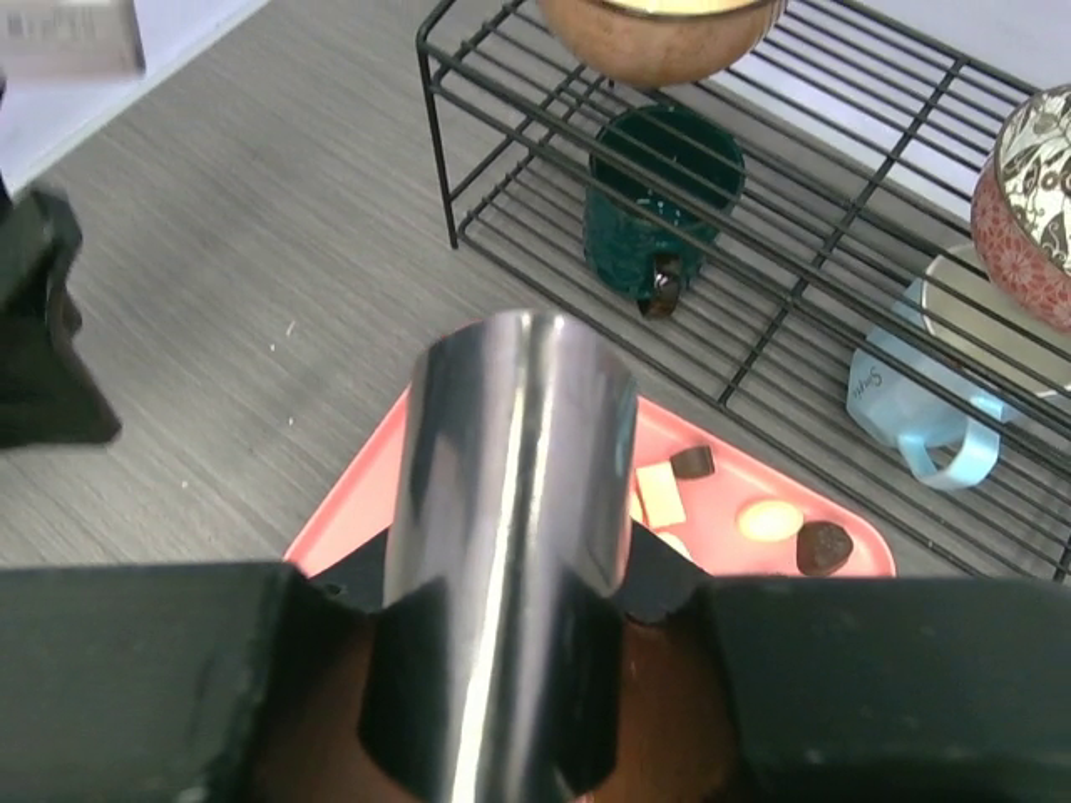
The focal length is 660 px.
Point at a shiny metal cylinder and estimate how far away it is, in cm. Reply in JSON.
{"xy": [492, 686], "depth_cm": 6.8}
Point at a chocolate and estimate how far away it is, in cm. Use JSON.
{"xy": [824, 544], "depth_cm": 37.2}
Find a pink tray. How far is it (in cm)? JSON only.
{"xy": [355, 511], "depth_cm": 39.1}
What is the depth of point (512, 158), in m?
0.486
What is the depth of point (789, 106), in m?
0.496
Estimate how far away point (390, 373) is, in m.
0.427
